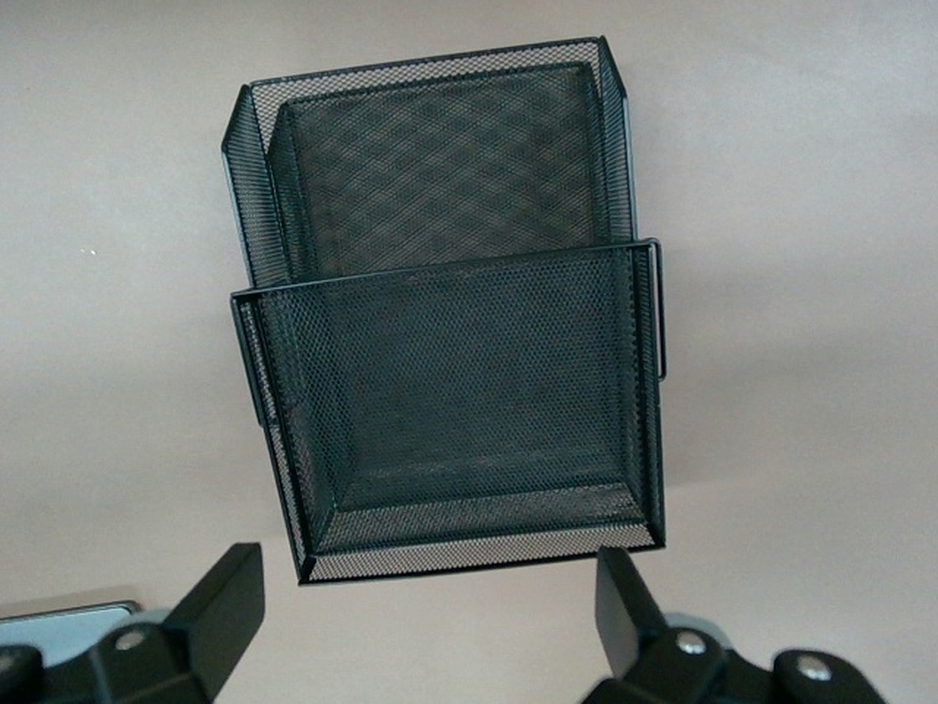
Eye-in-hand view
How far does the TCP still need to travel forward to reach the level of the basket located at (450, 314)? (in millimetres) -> Roughly 329 mm.
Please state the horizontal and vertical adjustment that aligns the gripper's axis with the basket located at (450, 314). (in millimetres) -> Left 5 mm; up 56 mm.
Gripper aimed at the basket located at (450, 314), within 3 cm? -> Nope.
